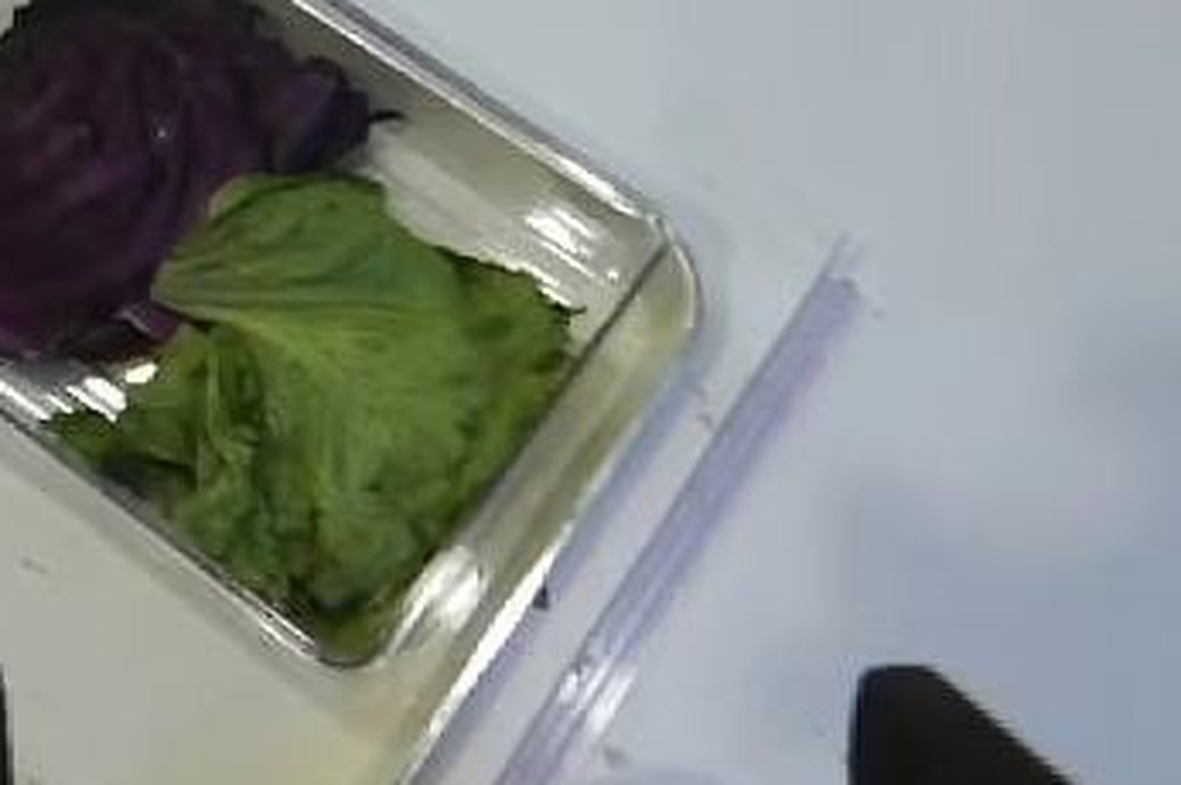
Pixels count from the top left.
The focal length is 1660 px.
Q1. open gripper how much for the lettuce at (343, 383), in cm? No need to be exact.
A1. 10

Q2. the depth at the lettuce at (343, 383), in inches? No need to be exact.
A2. 16

